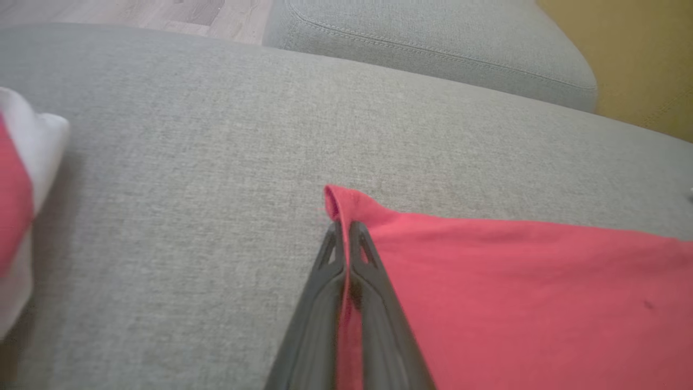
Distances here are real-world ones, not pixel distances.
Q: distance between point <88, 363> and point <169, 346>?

2.4 cm

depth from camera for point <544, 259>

12.6 cm

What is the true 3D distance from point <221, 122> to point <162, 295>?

9.4 cm

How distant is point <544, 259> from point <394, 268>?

7.7 cm

